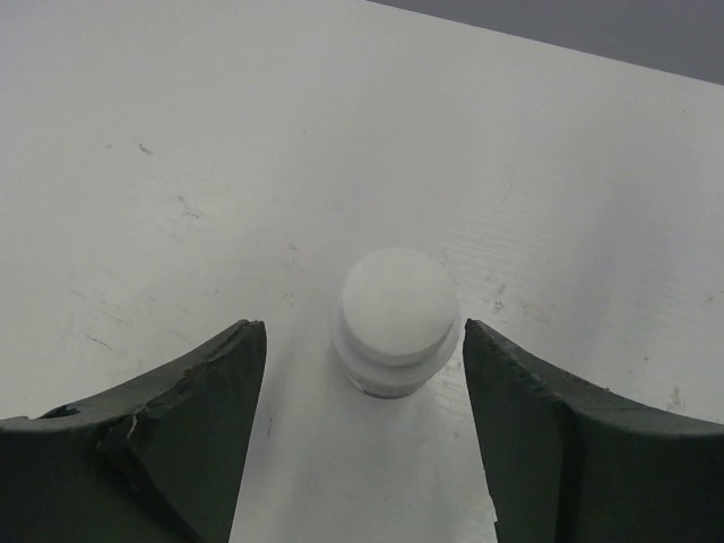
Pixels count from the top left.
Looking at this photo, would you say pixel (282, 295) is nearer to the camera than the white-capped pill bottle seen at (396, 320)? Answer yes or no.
No.
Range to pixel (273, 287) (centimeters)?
Approx. 24.0 cm.
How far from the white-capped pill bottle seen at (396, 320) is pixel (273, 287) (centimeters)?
Approx. 11.5 cm.
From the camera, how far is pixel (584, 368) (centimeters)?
Approx. 21.4 cm.
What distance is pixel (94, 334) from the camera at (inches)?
Approx. 9.4 in.
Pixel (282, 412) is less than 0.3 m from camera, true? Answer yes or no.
Yes.
